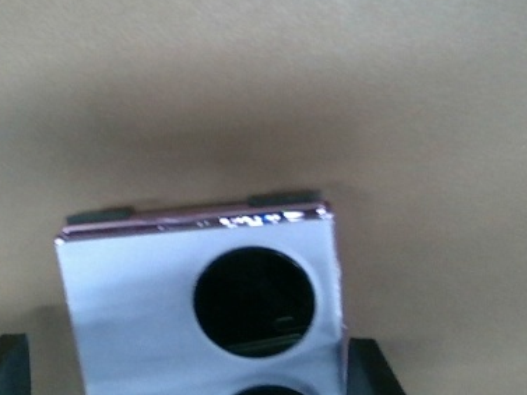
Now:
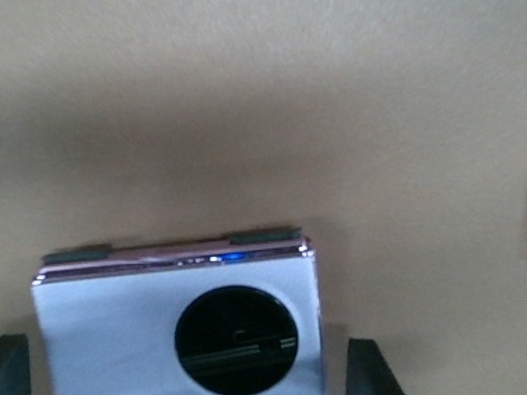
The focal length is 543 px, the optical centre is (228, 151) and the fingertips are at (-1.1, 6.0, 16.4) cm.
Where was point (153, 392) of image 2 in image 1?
[172, 352]
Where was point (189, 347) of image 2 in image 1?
[207, 308]
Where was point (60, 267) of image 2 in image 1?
[83, 227]
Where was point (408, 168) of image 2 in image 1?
[424, 137]
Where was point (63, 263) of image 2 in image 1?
[86, 223]
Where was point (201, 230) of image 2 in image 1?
[221, 196]
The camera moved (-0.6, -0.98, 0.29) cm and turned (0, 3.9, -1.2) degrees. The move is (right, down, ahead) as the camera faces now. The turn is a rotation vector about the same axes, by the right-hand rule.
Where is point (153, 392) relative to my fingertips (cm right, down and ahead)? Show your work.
Same point in image 1: (172, 352)
Lens distortion: small
Corrected for the turn = (172, 352) rotated by (0, -3.9, 1.2) degrees = (130, 352)
Disparity in y = 352 - 392 = -40 px
Pixels from centre = 352 - 151 = 201 px
Depth = (focal length * move down - pixels from centre * move ahead) / disparity = (543 * (-0.98) - 201 * 0.29) / (-40) = (-532.14 - 58.29) / (-40) = -590.43 / (-40) = 14.8 cm
Right of the camera = (x - centre x) * depth / focal length = (153 - 228) * 14.8 / 543 = -2.0 cm
Down from the camera = (y - centre y) * depth / focal length = (392 - 151) * 14.8 / 543 = 6.6 cm
From the fingertips = (right, down, depth) - fingertips = (-2.0, 6.6, 14.8) - (-1.1, 6.0, 16.4) = (-0.9, 0.6, -1.6) cm
Between the fingers? yes
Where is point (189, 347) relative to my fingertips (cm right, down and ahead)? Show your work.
Same point in image 1: (207, 308)
Lens distortion: small
Corrected for the turn = (207, 308) rotated by (0, -3.9, 1.2) degrees = (167, 308)
Disparity in y = 308 - 347 = -39 px
Pixels from centre = 308 - 151 = 157 px
Depth = (focal length * move down - pixels from centre * move ahead) / disparity = (543 * (-0.98) - 157 * 0.29) / (-39) = (-532.14 - 45.53) / (-39) = -577.67 / (-39) = 14.8 cm
Right of the camera = (x - centre x) * depth / focal length = (189 - 228) * 14.8 / 543 = -1.1 cm
Down from the camera = (y - centre y) * depth / focal length = (347 - 151) * 14.8 / 543 = 5.3 cm
From the fingertips = (right, down, depth) - fingertips = (-1.1, 5.3, 14.8) - (-1.1, 6.0, 16.4) = (0.0, -0.7, -1.6) cm
Between the fingers? yes
